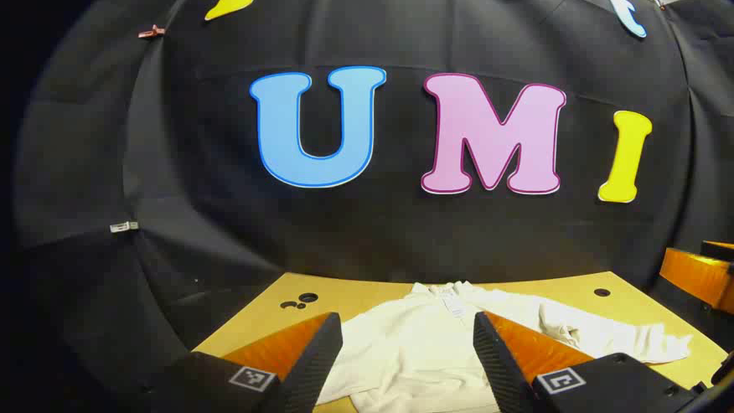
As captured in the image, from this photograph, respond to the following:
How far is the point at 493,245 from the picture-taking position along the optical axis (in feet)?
2.111

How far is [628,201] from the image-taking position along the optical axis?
503 millimetres

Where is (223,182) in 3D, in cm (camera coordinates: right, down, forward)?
(-41.7, -7.4, 69.1)

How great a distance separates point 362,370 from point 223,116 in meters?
0.744

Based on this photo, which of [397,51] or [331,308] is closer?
[397,51]

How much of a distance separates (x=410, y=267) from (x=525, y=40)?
0.747 m

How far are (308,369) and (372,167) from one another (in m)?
0.549

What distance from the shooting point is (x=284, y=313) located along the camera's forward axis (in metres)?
0.588

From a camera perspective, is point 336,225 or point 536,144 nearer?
point 536,144

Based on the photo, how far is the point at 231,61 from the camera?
0.571 m

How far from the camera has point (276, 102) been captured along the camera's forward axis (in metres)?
0.579

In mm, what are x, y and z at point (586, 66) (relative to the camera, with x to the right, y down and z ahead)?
(547, -417, 421)

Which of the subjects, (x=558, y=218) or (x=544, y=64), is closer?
(x=544, y=64)

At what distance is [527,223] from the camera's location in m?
0.601

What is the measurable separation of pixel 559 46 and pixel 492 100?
28.3cm

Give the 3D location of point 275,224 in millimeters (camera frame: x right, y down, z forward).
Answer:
(-259, 59, 720)

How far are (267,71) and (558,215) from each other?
0.869 metres

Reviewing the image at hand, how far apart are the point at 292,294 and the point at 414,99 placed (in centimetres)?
63.8

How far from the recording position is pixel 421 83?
0.526 meters

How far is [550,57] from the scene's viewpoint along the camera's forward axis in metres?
0.445

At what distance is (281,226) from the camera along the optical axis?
72.0cm
